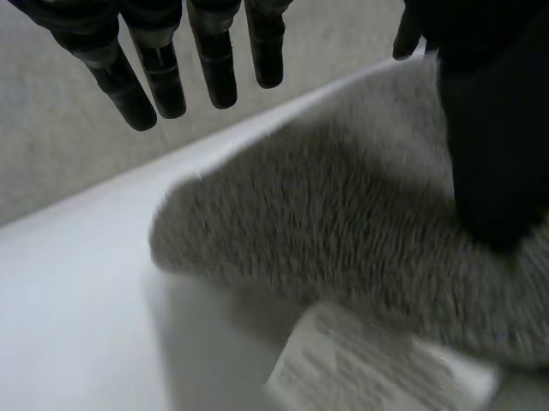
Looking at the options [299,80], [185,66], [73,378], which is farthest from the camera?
[299,80]

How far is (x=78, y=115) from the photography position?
56.7cm

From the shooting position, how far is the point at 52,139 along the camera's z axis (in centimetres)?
55.8

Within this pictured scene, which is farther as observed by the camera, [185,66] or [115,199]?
[185,66]

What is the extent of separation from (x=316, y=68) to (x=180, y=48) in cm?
30.2

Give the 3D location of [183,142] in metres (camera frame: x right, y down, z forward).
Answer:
(-0.180, -0.129, 0.657)

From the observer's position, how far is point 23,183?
0.553m

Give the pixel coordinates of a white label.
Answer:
(369, 369)

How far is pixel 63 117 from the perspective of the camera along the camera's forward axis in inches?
21.97

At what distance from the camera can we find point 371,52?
814 mm

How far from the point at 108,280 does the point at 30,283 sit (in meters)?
0.104

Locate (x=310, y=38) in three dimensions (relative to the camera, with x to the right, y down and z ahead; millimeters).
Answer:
(78, -373, 731)

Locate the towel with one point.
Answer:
(343, 232)

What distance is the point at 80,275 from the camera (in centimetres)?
38.7

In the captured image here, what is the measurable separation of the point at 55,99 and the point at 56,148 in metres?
0.080

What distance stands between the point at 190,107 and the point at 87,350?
0.474 metres

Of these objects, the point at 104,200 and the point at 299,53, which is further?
the point at 299,53

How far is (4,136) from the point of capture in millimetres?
527

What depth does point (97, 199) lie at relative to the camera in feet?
1.774
